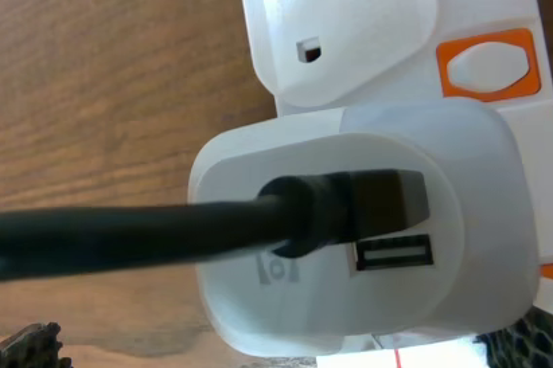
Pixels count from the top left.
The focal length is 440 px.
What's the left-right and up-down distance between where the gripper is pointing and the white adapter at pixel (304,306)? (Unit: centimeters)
0.9 cm to the right, 1.5 cm up
